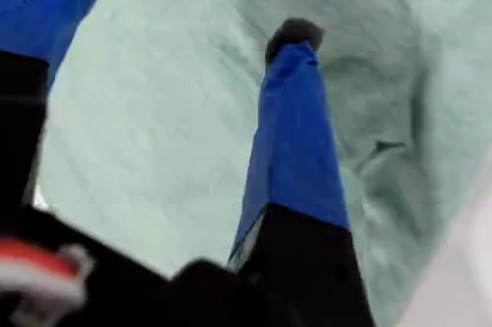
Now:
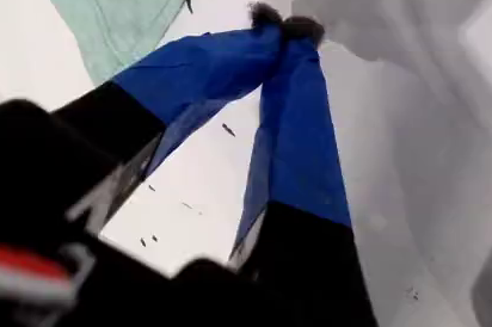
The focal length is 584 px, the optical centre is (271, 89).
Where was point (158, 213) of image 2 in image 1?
out of view
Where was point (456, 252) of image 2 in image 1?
out of view
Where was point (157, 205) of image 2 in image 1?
out of view
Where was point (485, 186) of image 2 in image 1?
out of view
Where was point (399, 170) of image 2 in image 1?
out of view
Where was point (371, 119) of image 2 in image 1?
out of view
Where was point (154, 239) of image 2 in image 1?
out of view
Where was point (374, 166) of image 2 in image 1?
out of view
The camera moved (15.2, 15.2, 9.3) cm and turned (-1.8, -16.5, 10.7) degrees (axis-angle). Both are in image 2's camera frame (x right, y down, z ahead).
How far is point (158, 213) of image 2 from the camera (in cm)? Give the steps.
Match in image 1: out of view, so can't triangulate
Depth by eye ≈ 27.5 cm
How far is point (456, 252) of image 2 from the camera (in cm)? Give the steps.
Match in image 1: out of view, so can't triangulate
Depth by eye ≈ 17.8 cm
